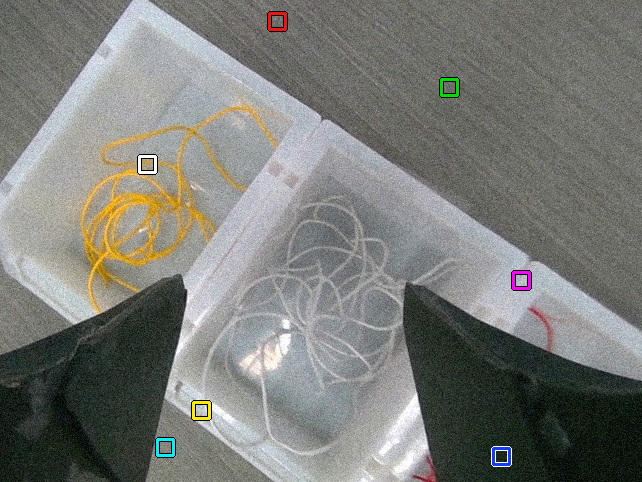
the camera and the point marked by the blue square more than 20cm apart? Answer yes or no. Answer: no
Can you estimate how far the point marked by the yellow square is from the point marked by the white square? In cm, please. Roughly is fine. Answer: 17cm
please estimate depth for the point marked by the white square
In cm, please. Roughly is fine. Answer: 30cm
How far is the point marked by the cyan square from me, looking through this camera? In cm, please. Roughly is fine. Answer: 29cm
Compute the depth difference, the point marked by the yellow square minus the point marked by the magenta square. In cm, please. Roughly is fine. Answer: 4cm
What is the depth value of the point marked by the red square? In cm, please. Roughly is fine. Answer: 31cm
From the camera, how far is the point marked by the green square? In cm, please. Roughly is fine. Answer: 30cm
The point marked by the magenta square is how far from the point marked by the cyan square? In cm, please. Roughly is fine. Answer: 25cm
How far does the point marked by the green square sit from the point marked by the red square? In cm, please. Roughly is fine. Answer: 13cm
